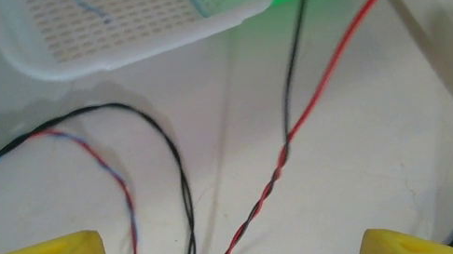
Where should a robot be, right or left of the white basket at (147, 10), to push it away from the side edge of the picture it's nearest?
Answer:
left
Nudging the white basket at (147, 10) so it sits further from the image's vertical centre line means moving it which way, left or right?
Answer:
left
